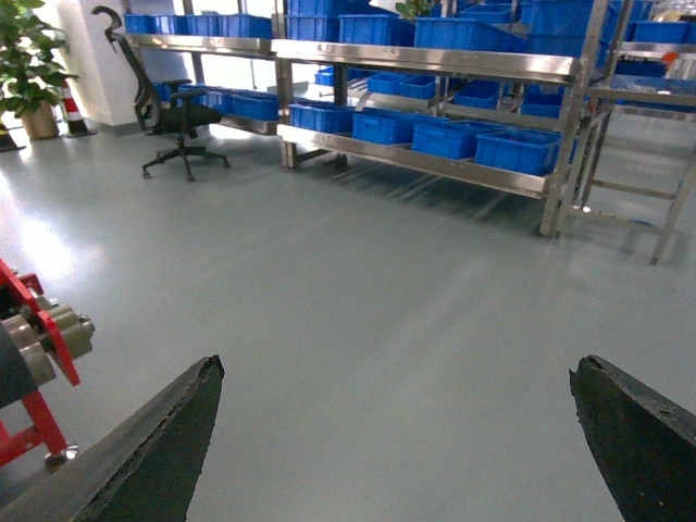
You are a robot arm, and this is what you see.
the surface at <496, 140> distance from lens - 89 inches
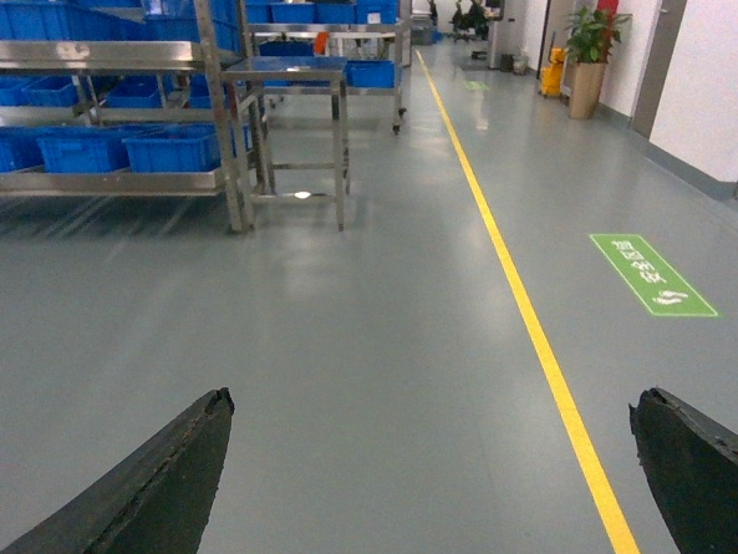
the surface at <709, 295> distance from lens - 80 inches
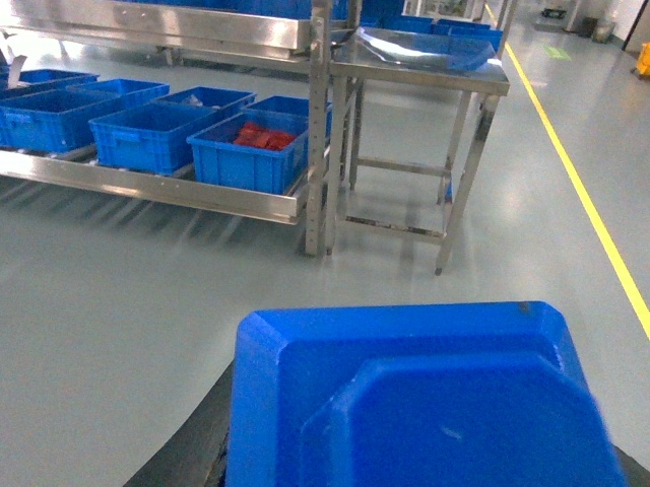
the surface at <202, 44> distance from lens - 45 inches
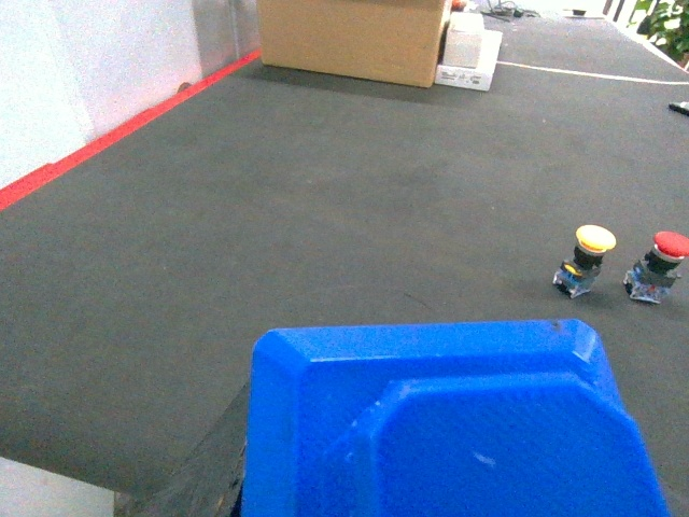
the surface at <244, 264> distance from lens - 21 inches
